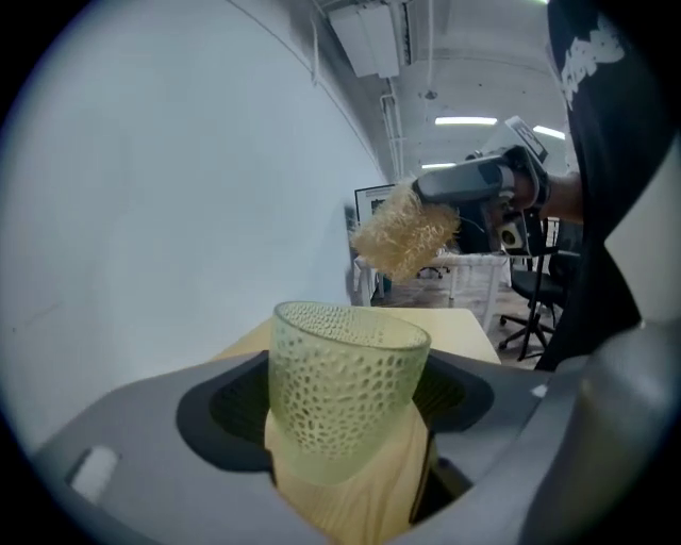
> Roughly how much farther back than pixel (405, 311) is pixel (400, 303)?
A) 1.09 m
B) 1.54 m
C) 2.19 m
B) 1.54 m
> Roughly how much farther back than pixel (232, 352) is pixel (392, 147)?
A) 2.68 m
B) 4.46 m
A) 2.68 m
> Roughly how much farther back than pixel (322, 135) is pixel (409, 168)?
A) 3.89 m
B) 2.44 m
A) 3.89 m
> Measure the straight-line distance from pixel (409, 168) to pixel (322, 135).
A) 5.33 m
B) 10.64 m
A) 5.33 m
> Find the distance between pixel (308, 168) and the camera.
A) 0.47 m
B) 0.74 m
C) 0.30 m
B) 0.74 m
